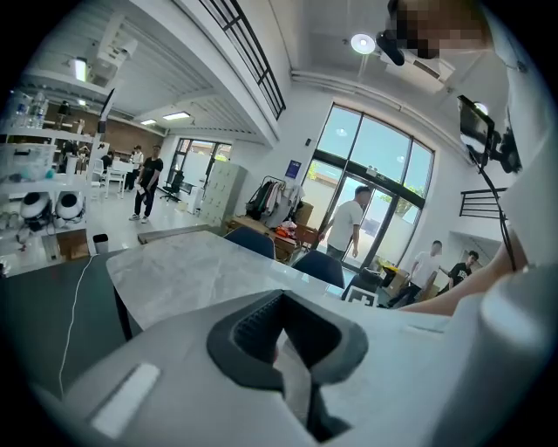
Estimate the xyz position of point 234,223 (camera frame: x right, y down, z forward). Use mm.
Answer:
(-782, -22, 2176)

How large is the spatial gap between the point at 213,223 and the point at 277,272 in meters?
3.16

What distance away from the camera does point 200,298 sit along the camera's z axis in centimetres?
34.7

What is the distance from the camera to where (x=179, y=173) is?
12.503 ft

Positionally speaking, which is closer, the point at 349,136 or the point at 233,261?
the point at 233,261

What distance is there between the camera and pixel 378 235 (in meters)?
2.94

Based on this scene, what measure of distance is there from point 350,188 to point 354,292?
125.53 inches

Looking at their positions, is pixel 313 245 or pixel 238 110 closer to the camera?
pixel 238 110

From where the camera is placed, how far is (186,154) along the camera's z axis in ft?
13.30

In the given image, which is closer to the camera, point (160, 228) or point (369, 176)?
point (160, 228)

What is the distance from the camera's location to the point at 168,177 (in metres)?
4.18

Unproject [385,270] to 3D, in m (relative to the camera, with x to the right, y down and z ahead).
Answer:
(2.723, 1.182, 2.761)

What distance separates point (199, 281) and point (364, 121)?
15.190ft

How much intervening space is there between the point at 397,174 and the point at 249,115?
3711 mm

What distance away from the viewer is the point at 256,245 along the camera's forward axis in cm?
85.6

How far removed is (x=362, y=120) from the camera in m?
2.71

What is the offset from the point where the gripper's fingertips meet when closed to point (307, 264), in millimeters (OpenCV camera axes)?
(213, 268, 920)

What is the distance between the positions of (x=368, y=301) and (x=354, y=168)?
3.36 meters

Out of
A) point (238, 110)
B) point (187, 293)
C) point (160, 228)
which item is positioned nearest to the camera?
point (187, 293)

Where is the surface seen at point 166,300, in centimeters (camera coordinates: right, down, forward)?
(-32.4, 21.8, 27.4)

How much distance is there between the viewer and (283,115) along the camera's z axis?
2994mm

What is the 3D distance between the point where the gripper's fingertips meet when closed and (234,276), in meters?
0.49

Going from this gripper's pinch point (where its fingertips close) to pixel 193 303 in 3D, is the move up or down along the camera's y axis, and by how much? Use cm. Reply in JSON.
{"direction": "down", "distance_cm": 18.2}

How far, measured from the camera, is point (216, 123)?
2.98m

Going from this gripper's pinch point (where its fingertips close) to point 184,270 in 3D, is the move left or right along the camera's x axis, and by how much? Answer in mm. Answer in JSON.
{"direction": "left", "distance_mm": 371}

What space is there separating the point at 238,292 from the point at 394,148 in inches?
177.52

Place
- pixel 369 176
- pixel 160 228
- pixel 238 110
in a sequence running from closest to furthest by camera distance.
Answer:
1. pixel 238 110
2. pixel 160 228
3. pixel 369 176
